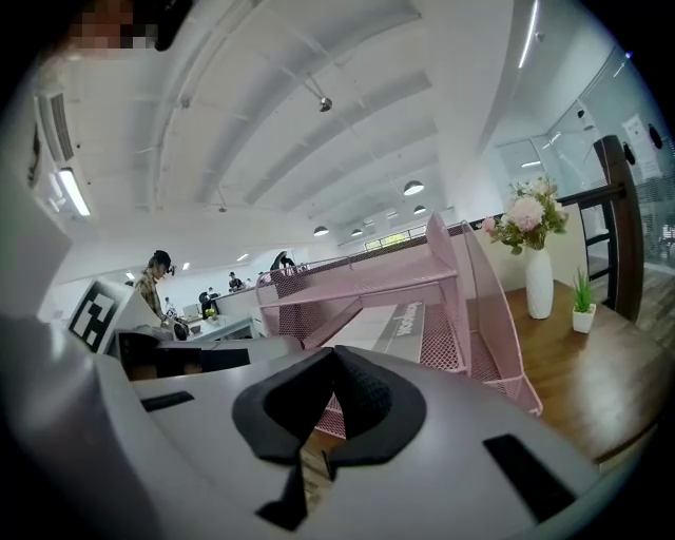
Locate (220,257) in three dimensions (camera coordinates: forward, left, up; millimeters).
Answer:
(4085, 3334, 262)

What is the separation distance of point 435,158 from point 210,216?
21.129 ft

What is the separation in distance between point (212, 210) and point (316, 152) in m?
3.247

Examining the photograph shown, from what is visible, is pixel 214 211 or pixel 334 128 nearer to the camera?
pixel 334 128

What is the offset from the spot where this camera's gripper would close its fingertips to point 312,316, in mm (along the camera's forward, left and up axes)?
(176, 34, -39)

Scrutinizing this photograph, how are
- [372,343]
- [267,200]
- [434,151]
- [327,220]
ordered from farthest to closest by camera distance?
[327,220] > [267,200] > [434,151] > [372,343]

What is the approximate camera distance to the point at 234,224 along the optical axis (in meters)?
4.268

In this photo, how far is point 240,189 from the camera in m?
3.507

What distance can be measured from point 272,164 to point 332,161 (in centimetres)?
141.4

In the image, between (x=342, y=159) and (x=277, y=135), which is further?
(x=342, y=159)

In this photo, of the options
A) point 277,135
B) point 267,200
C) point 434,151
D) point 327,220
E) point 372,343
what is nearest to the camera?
point 372,343

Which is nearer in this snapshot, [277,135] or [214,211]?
[277,135]

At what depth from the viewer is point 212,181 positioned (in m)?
2.801

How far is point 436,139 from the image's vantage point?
2808 mm

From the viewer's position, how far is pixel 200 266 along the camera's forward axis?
12.183 ft

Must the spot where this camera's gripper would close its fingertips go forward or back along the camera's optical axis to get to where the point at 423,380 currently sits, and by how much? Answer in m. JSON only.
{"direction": "back", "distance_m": 0.049}

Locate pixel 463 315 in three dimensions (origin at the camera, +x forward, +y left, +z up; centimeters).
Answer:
(9.1, -9.0, -3.4)

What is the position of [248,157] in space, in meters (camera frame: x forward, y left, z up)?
(2.660, 1.777, 2.243)

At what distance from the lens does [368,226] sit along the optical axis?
5750mm

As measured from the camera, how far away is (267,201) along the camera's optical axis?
14.773ft

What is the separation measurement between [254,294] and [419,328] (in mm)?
1469

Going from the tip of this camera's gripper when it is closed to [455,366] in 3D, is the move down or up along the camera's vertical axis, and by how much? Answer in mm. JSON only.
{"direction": "down", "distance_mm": 27}

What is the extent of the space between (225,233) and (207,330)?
396.4cm

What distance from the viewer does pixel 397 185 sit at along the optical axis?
4.520 metres

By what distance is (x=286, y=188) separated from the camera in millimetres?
4084

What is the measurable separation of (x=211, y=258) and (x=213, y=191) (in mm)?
1890

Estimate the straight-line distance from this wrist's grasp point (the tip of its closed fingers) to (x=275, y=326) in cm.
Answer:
13.9
